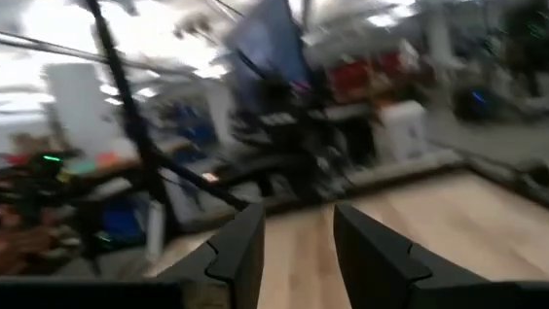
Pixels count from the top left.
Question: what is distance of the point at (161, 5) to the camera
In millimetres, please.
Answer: Roughly 3905 mm

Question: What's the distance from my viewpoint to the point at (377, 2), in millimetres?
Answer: Roughly 3968 mm

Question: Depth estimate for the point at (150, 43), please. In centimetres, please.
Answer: Roughly 395.3 cm

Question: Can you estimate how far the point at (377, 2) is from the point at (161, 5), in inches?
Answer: Roughly 105.5 in

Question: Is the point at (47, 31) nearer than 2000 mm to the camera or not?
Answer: No

